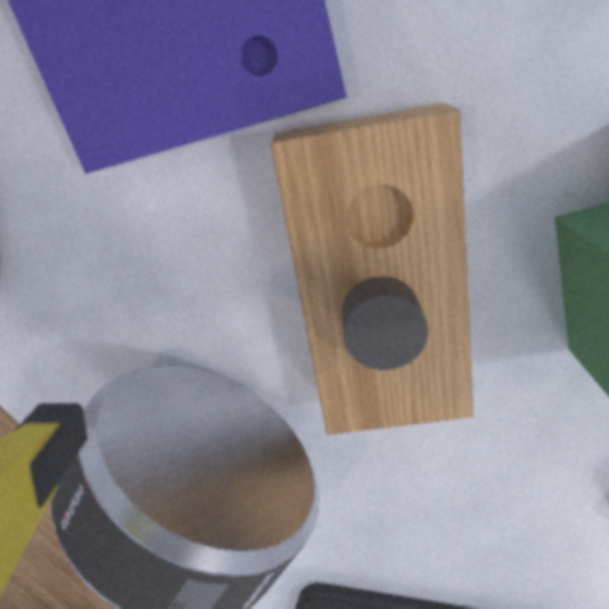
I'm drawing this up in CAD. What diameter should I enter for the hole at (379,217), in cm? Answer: 2.0cm
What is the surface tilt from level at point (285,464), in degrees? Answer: 90 deg
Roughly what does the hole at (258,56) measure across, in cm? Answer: 1.1cm
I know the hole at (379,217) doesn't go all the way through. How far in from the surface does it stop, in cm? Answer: 0.6cm
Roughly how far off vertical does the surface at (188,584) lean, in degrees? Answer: 83 deg
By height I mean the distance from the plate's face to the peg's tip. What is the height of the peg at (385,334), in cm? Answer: 1.5cm
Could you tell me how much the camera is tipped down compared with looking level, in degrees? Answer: 65 deg
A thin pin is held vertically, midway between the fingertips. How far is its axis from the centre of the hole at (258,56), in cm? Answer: 6.8cm
